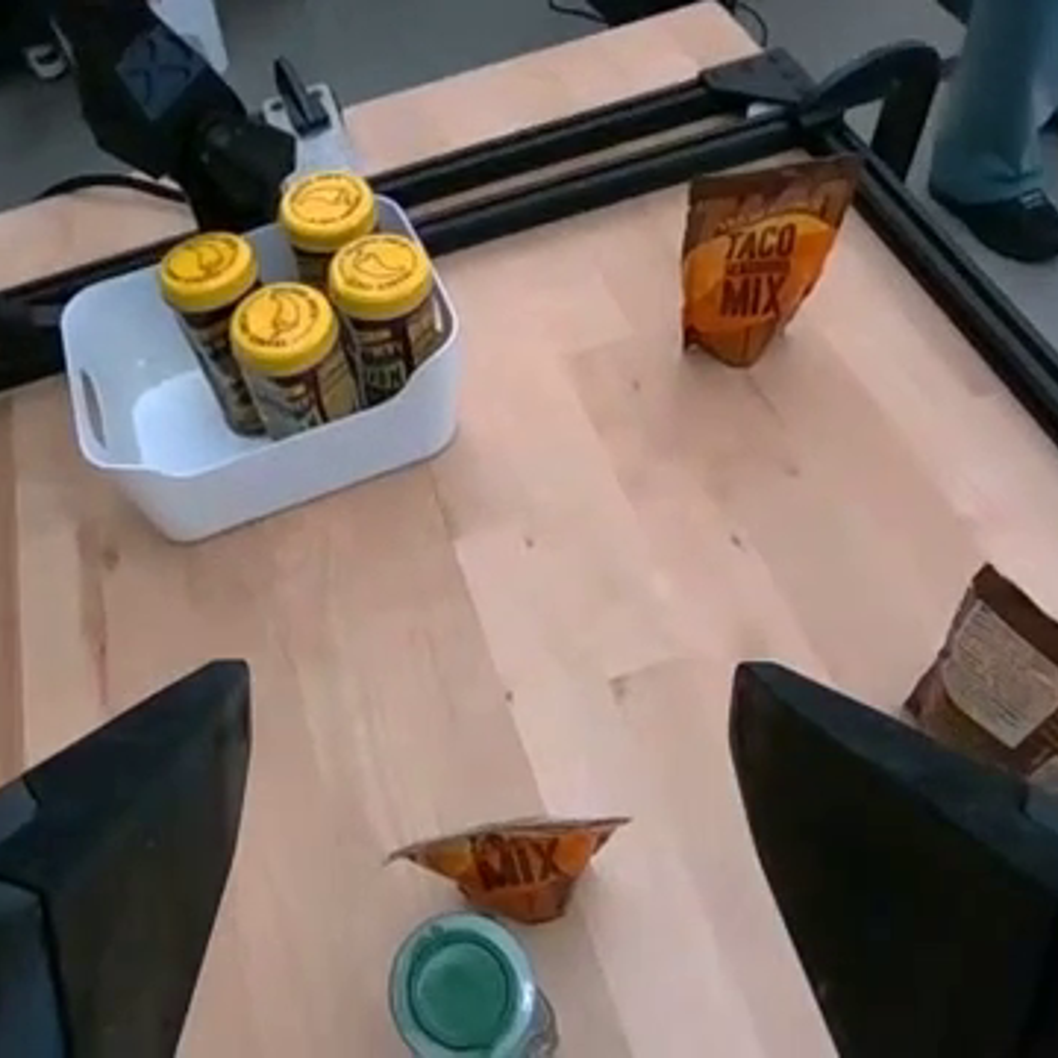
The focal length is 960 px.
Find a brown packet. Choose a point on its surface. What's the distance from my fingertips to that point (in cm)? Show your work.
Where the fingertips would meet: pixel (492, 693), depth ≈ 10.9 cm
Brown packet: pixel (765, 210), depth ≈ 45.0 cm
Forward = object depth - fingertip depth = 45.0 - 10.9 = 34.1 cm
Right of the fingertips ≈ 16.3 cm
Down from the fingertips ≈ -17.1 cm
Distance = √(forward² + right² + down²) = √(34.1² + 16.3² + (-17.1)²) = 41.5 cm
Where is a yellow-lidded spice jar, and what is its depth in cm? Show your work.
Location: (289, 351)
Edges: (269, 287), (315, 424)
Apparent size = √((315 - 269)² + (424 - 287)²) = 145 px
Real size ≈ 6.9 cm
Distance from the camera = focal length · real size / apparent size = 960 · 6.9 / 145 = 45.7 cm
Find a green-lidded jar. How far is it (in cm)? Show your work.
Location: (471, 1012)
Edges: (392, 985), (536, 985)
Apparent size = 536 - 392 = 144 px
Real size ≈ 4.3 cm
Distance from the camera = focal length · real size / apparent size = 960 · 4.3 / 144 = 28.7 cm
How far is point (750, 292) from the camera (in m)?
0.491
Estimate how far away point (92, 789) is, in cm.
7.2
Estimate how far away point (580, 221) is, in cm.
61.4
